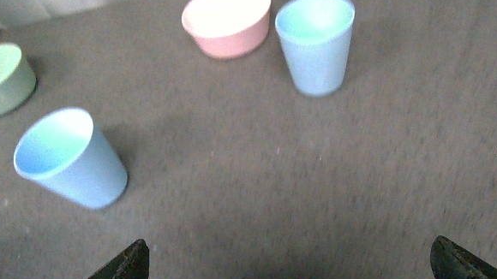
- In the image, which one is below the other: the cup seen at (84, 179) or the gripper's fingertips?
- The gripper's fingertips appear below the cup seen at (84, 179) in the image.
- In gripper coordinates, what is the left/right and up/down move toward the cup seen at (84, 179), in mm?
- To line the gripper up with the cup seen at (84, 179) in its own frame, it should move 165 mm left and 87 mm down.
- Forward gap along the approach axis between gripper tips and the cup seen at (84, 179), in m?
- The fingertips would come level with the cup seen at (84, 179) after a forward move of 0.180 m.
